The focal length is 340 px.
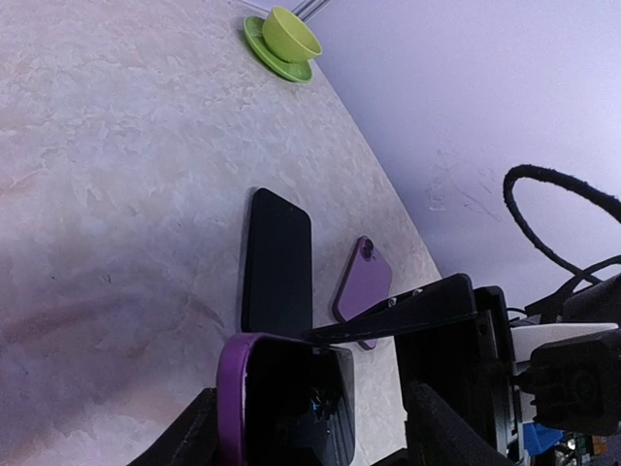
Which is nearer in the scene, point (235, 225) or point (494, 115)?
point (235, 225)

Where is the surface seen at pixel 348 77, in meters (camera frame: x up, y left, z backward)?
(0.344, -0.082, -0.701)

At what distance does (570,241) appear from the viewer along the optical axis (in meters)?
0.555

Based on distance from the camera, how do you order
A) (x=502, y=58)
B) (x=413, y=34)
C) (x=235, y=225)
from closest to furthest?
(x=235, y=225) → (x=502, y=58) → (x=413, y=34)

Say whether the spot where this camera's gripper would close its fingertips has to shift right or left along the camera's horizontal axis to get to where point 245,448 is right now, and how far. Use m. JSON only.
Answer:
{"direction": "left", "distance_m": 0.016}

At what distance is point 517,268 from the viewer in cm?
62.6

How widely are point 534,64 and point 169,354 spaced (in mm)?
720

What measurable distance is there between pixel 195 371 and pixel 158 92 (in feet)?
0.810

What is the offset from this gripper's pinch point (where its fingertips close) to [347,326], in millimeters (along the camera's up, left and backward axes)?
(13, -13, -42)

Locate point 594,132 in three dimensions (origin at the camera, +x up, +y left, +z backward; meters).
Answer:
(0.193, -0.539, -0.478)

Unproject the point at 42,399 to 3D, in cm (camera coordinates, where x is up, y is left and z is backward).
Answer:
(-8.6, 14.0, -12.4)

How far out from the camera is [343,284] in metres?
0.367

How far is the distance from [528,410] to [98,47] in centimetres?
41.8

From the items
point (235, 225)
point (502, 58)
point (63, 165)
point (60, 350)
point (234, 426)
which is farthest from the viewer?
point (502, 58)

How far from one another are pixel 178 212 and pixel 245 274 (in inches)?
2.89

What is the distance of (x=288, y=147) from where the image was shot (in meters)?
0.414

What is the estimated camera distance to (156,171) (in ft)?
0.816

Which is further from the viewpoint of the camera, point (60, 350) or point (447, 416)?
point (60, 350)

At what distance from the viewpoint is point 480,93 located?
22.66 inches

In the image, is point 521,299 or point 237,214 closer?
point 237,214

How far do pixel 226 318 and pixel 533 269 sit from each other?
63.9cm

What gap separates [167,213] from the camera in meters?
0.241

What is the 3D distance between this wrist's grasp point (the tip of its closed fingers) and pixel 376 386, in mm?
276

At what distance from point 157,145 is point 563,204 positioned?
685 millimetres

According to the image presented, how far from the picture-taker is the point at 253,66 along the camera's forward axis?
0.443 meters

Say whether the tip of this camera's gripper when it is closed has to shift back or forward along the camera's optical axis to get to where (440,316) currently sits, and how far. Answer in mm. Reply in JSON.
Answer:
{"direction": "forward", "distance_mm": 45}

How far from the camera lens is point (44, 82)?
0.190 m
